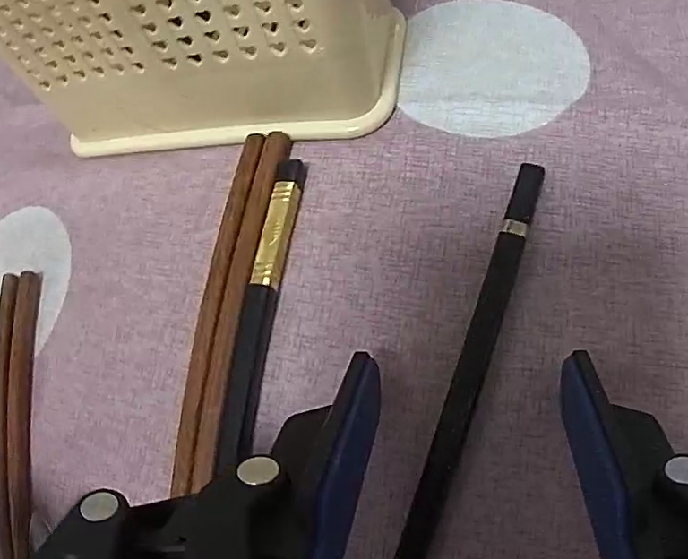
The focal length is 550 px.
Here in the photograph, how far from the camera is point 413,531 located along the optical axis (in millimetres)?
117

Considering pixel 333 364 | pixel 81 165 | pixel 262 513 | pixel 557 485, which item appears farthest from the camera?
pixel 81 165

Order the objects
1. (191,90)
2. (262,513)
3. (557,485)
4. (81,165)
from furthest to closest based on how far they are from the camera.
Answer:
(81,165) > (191,90) > (557,485) > (262,513)

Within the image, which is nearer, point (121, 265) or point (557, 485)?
point (557, 485)

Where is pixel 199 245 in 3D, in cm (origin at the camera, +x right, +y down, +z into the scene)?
(-4.5, -1.0, 16.7)

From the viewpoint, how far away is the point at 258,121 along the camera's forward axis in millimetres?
173

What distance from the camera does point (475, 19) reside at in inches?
7.07

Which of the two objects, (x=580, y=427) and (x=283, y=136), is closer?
(x=580, y=427)

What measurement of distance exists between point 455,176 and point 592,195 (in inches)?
1.56

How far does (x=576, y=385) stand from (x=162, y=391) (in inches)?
4.33

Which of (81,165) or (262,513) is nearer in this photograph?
(262,513)

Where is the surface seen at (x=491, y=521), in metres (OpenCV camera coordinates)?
(0.031, 0.056, 0.115)

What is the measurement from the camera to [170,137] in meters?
0.18

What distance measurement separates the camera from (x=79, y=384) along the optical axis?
0.16 m

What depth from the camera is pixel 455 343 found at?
0.440 feet

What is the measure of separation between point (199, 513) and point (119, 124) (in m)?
0.15

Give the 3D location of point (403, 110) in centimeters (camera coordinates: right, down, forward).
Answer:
(1.8, -5.3, 16.8)

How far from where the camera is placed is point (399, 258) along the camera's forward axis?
147 millimetres

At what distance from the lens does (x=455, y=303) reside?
0.14m

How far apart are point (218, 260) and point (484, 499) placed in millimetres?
95

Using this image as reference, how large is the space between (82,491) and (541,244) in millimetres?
151

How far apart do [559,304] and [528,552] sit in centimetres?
6.2

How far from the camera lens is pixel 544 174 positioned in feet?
0.47
